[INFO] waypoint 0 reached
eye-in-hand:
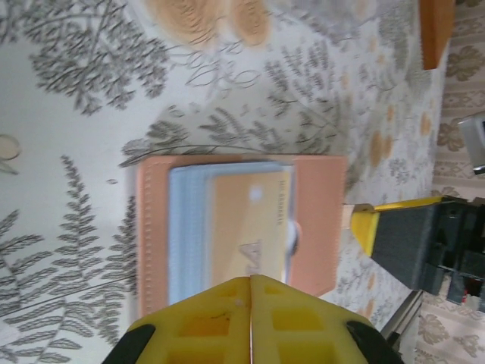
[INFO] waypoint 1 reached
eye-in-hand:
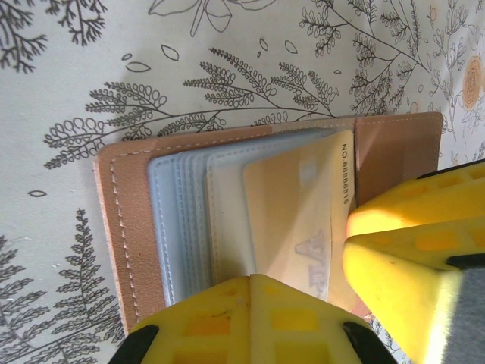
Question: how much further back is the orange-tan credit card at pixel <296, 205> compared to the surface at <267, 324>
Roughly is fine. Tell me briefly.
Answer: It's 2 in deeper.

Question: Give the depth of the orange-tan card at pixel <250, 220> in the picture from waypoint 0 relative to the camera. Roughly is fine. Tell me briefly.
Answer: The orange-tan card at pixel <250, 220> in the picture from waypoint 0 sits about 6 in away.

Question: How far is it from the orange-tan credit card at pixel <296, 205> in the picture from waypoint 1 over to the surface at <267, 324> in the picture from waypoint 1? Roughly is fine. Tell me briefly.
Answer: 2 in or so.

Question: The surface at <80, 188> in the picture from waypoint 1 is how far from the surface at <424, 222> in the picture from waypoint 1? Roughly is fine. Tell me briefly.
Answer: I get 4 in.

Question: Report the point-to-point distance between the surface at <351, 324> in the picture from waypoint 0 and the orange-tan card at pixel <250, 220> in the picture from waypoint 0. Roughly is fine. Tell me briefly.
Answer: The distance is about 4 in.

